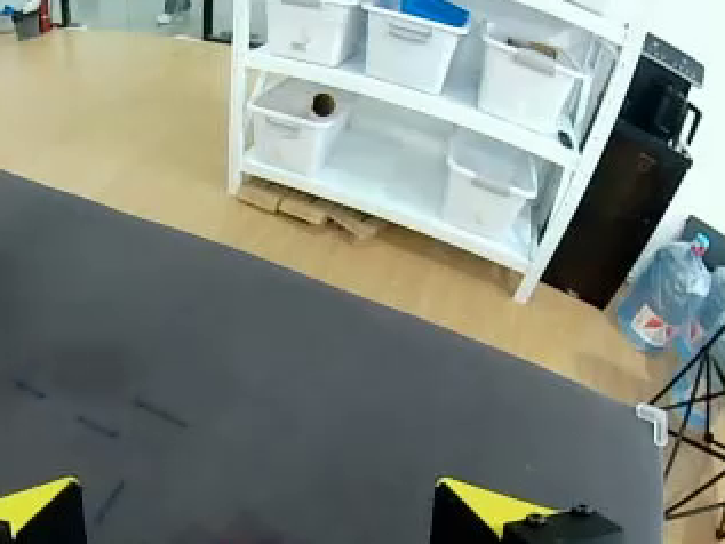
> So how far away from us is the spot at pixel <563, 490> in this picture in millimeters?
Its depth is about 325 mm.
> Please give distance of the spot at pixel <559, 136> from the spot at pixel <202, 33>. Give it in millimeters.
I'd say 2757 mm.
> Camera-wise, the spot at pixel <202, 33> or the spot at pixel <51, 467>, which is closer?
The spot at pixel <51, 467> is nearer.
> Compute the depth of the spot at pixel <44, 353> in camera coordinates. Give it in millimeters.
That's 315 mm.
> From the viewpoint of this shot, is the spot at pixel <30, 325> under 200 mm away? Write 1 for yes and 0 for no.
0
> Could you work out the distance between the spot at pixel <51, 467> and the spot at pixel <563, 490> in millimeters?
It comes to 374 mm.
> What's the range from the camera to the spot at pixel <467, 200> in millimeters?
Around 1533 mm.
